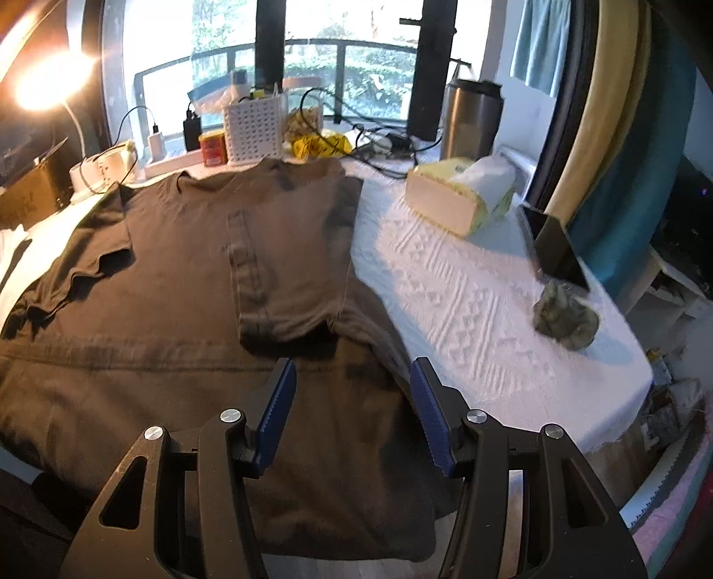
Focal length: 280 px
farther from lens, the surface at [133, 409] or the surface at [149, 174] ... the surface at [149, 174]
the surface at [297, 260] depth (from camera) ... 8.6in
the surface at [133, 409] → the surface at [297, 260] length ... 6.7in
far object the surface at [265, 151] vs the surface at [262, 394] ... the surface at [265, 151]
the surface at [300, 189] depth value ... 11.5in
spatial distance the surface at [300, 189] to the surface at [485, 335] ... 9.5in
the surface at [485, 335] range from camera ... 7.3in
